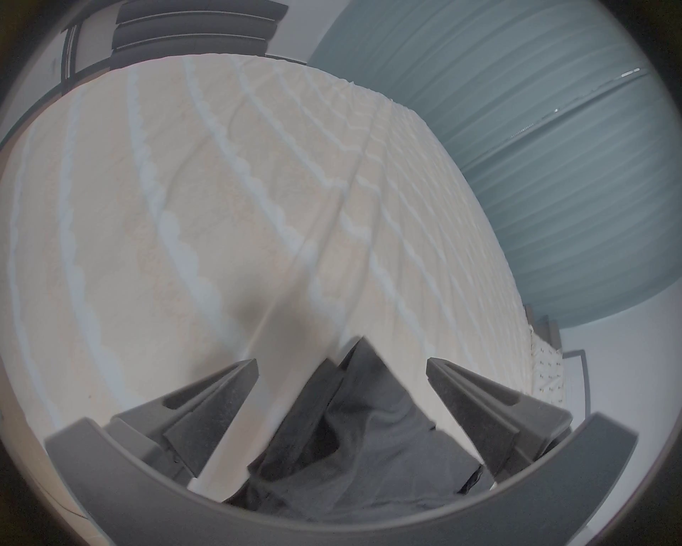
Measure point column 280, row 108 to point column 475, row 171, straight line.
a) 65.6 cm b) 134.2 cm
b
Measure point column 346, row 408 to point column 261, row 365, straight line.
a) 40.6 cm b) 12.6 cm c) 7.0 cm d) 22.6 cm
c
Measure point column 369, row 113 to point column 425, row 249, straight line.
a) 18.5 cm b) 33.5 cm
b
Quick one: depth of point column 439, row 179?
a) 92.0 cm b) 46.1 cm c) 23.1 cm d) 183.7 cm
b
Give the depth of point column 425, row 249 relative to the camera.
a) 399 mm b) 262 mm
b
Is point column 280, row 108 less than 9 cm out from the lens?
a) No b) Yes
a
